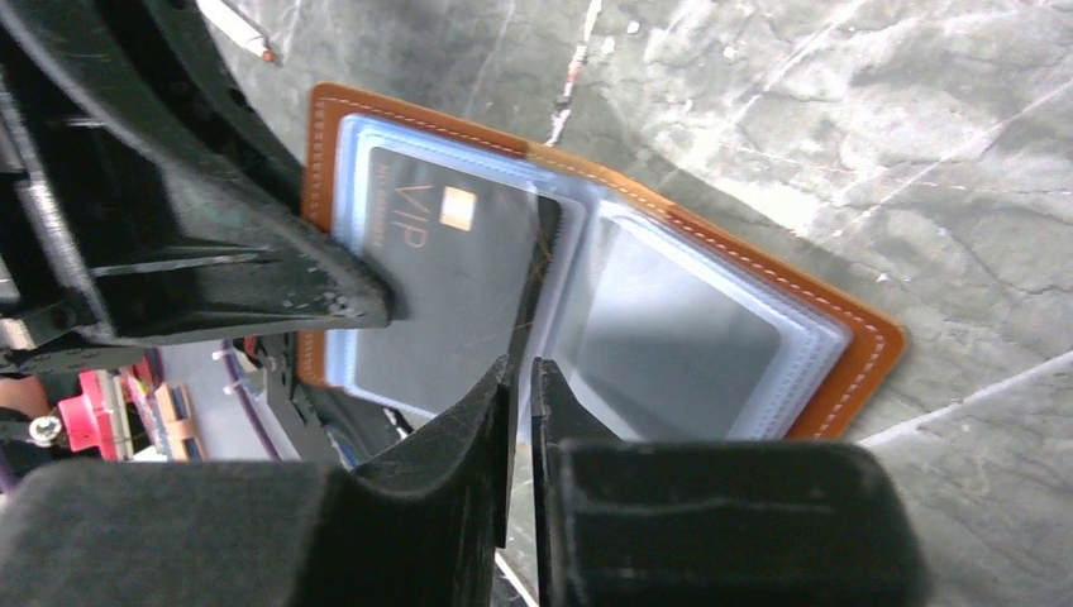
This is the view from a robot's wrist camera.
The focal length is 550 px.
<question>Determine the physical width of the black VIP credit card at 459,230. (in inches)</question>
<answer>It measures about 1.9 in.</answer>
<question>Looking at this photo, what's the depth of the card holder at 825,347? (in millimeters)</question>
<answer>I'd say 113 mm.</answer>
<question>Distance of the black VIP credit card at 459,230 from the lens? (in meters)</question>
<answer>Close to 0.150 m.</answer>
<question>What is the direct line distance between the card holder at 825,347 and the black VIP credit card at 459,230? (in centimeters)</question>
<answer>approx 9.4 cm</answer>
